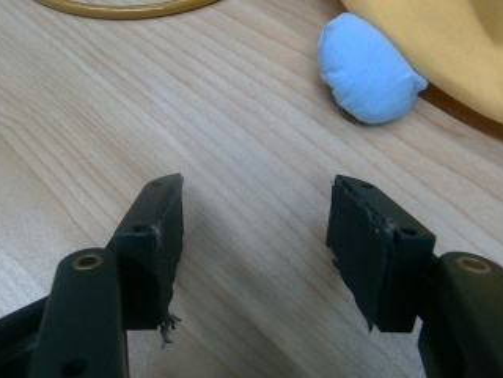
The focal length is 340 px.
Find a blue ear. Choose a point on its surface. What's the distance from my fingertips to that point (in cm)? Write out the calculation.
Where the fingertips would meet: at (249, 208), depth ≈ 11.2 cm
Blue ear: at (374, 82), depth ≈ 11.8 cm
Ahead = object depth - fingertip depth = 11.8 - 11.2 = 0.6 cm
Right of the fingertips ≈ 4.4 cm
Down from the fingertips ≈ -4.3 cm
Straight-line distance = √(ahead² + right² + down²) = √(0.6² + 4.4² + (-4.3)²) = 6.2 cm
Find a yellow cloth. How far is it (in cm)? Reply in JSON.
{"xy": [477, 43], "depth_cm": 11.6}
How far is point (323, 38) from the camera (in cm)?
12.5
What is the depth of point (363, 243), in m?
0.077
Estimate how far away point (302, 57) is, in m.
0.146
